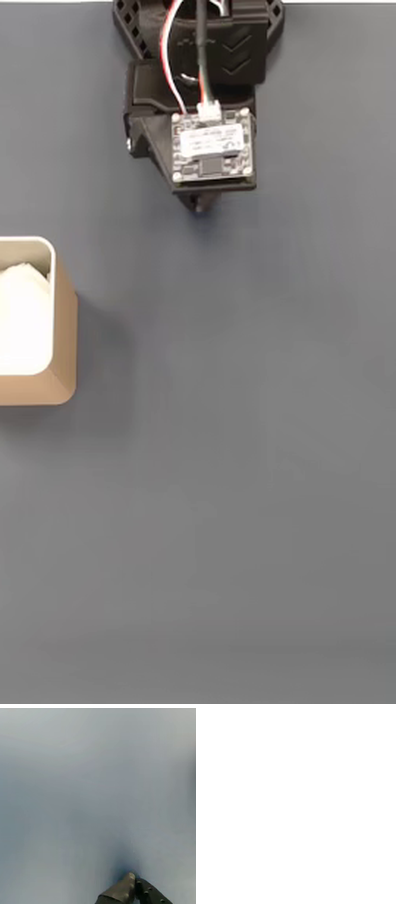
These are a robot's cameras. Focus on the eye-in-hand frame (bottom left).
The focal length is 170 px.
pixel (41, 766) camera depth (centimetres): 13.4
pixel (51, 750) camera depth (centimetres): 13.5
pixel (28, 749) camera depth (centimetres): 13.7
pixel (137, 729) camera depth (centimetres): 13.1
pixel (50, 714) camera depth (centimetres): 14.0
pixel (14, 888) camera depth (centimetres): 12.3
